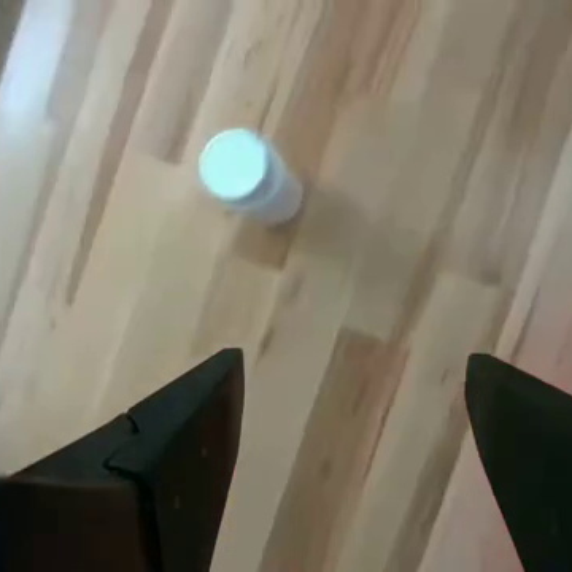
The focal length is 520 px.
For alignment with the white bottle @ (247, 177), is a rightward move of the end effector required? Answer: no
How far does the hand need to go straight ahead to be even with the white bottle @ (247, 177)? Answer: 158 mm
